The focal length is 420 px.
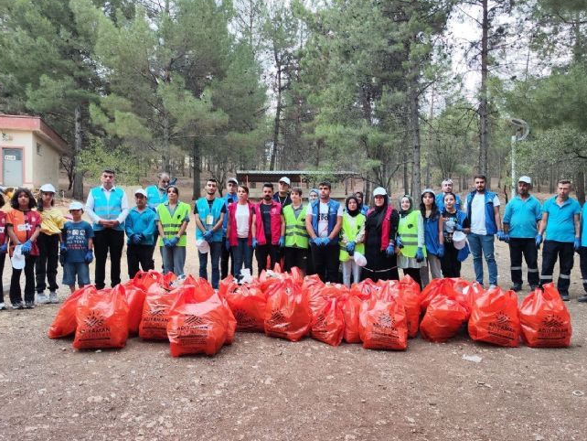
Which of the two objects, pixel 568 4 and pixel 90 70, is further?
pixel 90 70

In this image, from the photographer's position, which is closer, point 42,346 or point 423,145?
point 42,346

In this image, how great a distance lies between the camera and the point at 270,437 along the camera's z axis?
2.33m

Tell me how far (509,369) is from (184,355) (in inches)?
104

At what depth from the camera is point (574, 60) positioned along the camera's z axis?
336 inches

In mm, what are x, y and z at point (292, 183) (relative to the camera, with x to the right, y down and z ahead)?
(-70, -1922, 21679)

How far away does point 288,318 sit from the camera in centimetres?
378

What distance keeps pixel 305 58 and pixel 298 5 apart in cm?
270

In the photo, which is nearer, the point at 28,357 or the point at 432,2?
the point at 28,357

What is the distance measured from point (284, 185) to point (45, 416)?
4220 millimetres

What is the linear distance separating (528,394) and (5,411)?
3.45 m

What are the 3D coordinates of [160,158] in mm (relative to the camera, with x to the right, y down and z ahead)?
(-6562, -3040, 20658)

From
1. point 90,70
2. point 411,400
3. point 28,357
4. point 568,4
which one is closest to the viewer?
point 411,400

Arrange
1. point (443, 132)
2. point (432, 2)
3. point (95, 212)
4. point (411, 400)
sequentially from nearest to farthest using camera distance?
point (411, 400)
point (95, 212)
point (432, 2)
point (443, 132)

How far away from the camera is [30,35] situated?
65.1 ft

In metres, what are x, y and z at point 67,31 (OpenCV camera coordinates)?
(-10.58, -8.82, 19.73)

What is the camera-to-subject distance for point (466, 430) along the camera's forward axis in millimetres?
2443

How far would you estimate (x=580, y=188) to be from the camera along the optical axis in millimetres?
19134

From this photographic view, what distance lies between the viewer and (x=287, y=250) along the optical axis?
580 centimetres

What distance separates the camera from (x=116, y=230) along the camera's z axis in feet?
18.0

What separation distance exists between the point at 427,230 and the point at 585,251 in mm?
2116

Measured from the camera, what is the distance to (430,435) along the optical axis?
2377 mm

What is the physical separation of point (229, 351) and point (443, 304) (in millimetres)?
2020
